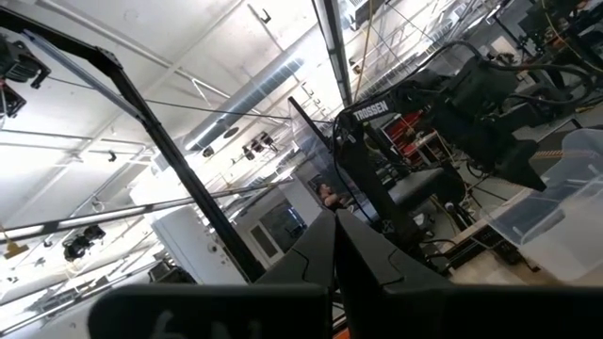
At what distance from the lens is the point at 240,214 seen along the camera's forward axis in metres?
4.550

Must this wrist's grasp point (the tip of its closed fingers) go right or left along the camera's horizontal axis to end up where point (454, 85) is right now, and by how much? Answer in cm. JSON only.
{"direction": "right", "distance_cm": 22.3}

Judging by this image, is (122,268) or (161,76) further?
(122,268)

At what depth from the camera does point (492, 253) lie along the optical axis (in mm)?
673

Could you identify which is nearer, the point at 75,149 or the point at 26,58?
the point at 26,58

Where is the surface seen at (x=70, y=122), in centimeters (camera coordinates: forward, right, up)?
(241.4, -187.2, 38.0)

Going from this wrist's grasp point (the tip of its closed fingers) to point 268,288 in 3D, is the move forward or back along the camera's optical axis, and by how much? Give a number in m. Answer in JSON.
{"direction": "back", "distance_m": 0.073}

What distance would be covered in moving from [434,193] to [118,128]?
283.3 cm

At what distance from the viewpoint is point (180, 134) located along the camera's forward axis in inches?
136.23

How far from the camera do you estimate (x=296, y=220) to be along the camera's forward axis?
4514 millimetres

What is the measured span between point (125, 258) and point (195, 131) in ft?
8.002

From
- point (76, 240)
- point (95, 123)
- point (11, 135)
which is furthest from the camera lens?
point (76, 240)

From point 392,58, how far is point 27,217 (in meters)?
4.818

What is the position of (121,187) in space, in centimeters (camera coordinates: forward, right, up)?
(342.8, -207.3, -19.5)

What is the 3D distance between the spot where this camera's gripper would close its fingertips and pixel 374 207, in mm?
660

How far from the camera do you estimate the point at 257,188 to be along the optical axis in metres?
4.580

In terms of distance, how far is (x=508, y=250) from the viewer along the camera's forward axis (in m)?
0.635

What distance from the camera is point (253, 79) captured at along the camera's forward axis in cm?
339.6

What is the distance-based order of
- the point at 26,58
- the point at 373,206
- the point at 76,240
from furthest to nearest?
the point at 76,240 → the point at 26,58 → the point at 373,206

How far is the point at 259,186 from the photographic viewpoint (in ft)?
15.018

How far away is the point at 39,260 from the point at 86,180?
4.055 ft

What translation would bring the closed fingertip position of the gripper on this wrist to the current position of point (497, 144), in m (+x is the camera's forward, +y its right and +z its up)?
(0.366, 0.292, 0.059)

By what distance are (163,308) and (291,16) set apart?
11.332 ft

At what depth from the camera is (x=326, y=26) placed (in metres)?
2.965

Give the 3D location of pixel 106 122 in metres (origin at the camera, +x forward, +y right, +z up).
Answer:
(2.680, -1.748, 0.421)

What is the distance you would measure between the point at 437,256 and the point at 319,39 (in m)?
3.084

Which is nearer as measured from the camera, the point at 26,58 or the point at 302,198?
the point at 26,58
